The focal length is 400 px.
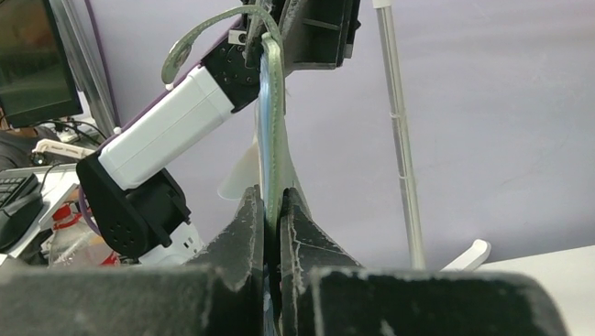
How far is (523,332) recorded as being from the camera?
3.2 centimetres

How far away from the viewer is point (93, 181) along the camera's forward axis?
1.369 feet

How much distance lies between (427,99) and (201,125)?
467 millimetres

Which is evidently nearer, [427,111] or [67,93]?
[67,93]

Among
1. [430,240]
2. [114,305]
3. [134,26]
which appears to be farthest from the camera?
[430,240]

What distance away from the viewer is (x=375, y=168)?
2.494ft

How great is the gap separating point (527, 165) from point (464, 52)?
0.809 feet

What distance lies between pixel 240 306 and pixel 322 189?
2.421ft

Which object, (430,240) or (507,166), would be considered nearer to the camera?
(507,166)

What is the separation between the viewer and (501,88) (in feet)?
2.28

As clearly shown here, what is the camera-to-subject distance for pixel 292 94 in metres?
0.71

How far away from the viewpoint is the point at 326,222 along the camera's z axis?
803 millimetres

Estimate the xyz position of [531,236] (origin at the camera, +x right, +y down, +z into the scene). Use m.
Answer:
(0.455, 0.133, 0.798)

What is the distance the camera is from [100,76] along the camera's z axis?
69.8 centimetres

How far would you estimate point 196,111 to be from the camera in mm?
373

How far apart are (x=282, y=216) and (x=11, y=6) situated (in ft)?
2.30

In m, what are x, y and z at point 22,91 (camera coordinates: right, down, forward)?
(-0.474, -0.132, 0.651)

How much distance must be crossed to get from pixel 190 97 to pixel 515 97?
58.8 cm

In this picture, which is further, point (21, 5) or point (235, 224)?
point (21, 5)

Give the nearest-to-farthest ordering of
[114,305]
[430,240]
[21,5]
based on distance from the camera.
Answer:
[114,305], [21,5], [430,240]

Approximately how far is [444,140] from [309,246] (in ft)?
2.30

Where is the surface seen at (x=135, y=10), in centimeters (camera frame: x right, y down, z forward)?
(-28.4, -27.5, 66.5)

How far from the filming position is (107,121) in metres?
0.71
